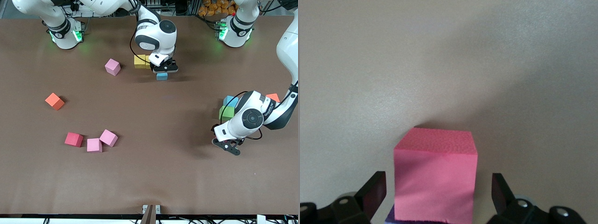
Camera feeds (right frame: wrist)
gripper-frame vertical shift to the pink block at [436, 179] (cm; count down as positive)	-1.7
